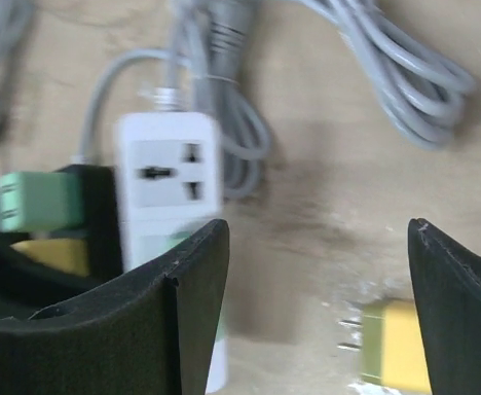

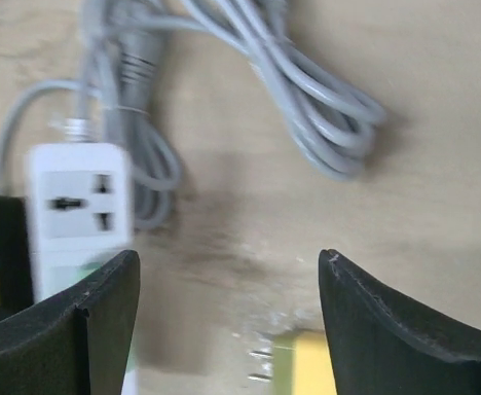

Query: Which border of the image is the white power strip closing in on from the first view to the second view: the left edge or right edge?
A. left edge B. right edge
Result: A
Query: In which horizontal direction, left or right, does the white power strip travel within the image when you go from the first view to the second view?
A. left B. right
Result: A
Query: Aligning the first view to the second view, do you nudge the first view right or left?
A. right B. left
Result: B
